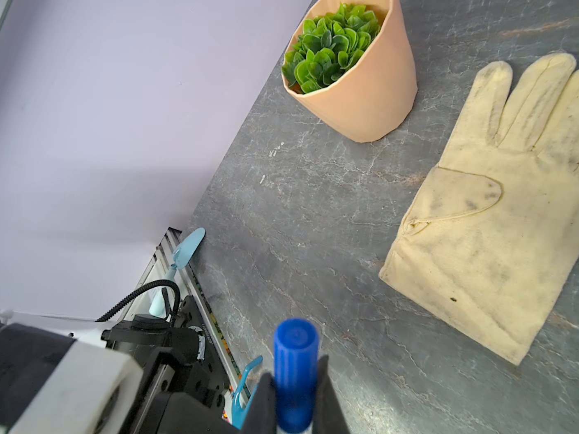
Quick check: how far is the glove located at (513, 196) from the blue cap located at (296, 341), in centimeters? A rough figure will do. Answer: It comes to 26 centimeters.
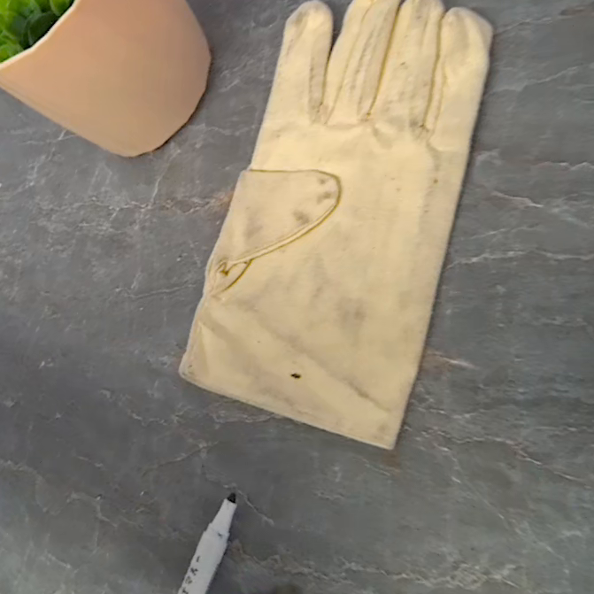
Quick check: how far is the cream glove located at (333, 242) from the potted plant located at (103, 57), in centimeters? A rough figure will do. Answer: It comes to 17 centimeters.
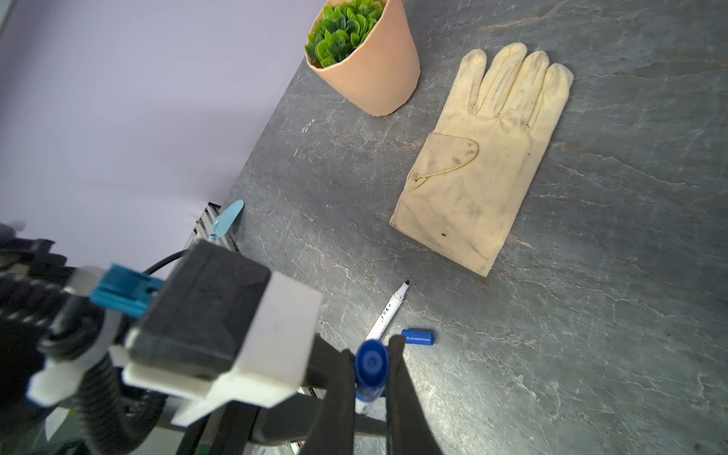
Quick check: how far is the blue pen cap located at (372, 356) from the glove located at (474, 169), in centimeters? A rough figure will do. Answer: It comes to 26 centimeters.
